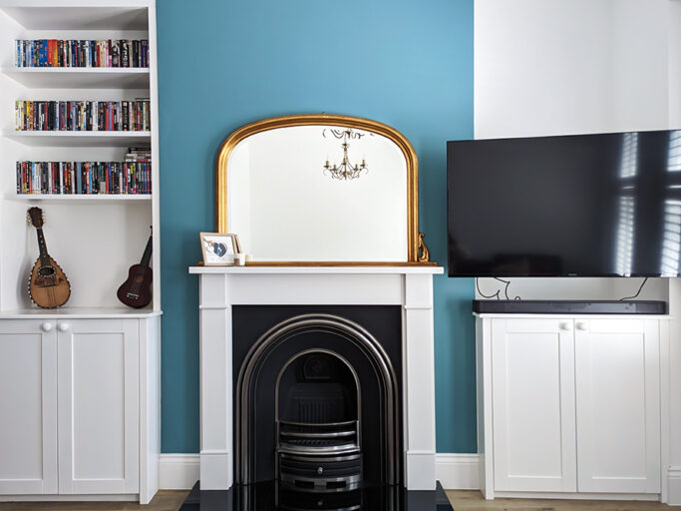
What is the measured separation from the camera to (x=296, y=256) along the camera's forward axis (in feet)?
8.94

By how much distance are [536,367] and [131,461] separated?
1996mm

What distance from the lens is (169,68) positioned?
2781 millimetres

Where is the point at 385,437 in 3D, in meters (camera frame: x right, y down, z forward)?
(0.23, 0.92, 2.68)

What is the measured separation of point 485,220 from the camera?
101 inches

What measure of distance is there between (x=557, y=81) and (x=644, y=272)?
44.1 inches

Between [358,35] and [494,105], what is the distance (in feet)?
2.64

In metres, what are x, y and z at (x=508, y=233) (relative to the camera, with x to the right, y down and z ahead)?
(0.81, -0.11, 2.55)

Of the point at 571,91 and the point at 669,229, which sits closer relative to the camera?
the point at 669,229

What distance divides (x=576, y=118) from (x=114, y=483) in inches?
118

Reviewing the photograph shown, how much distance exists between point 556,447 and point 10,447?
102 inches

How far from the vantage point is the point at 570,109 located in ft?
9.30

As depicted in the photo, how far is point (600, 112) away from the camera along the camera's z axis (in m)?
2.84

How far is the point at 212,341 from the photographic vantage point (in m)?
2.65

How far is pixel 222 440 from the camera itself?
104 inches

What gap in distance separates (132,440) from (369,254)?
146cm

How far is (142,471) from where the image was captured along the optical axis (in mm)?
2543

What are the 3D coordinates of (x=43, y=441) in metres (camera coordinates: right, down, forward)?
(-1.41, 0.88, 2.53)

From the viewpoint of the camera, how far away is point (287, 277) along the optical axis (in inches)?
104
